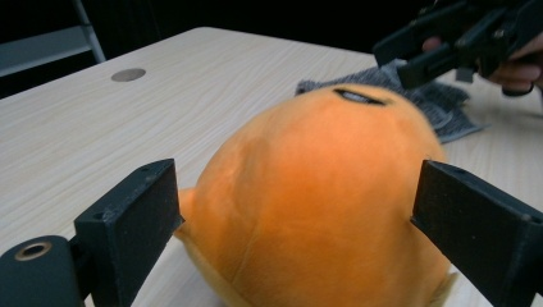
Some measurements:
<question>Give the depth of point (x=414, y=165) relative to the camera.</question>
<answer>10.0 cm from the camera.</answer>
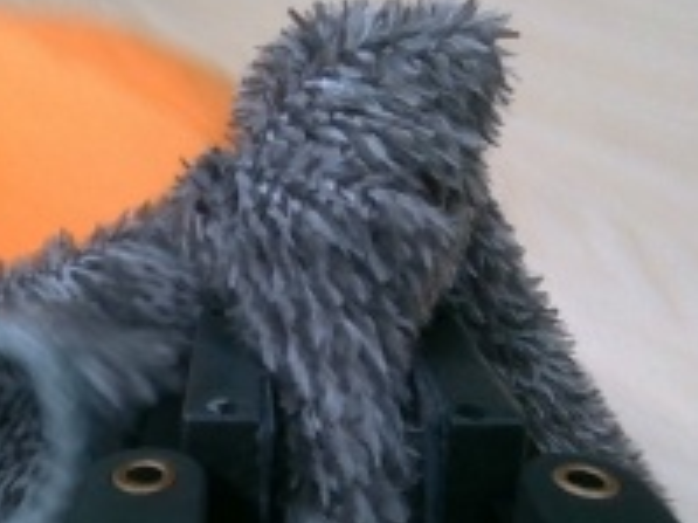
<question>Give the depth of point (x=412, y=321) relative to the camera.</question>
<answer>8.6 cm from the camera.</answer>
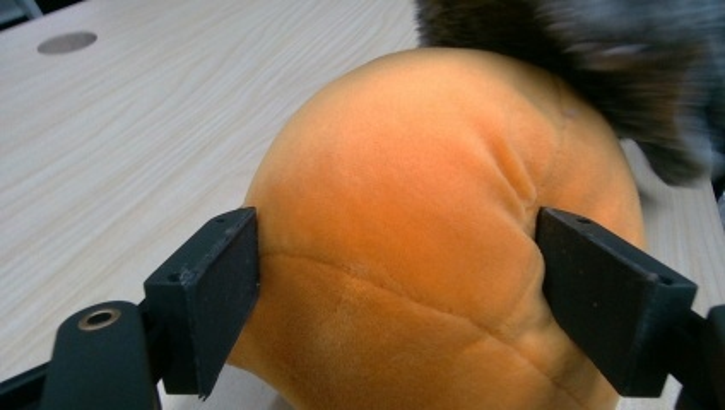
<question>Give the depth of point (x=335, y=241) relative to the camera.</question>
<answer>8.2 cm from the camera.</answer>
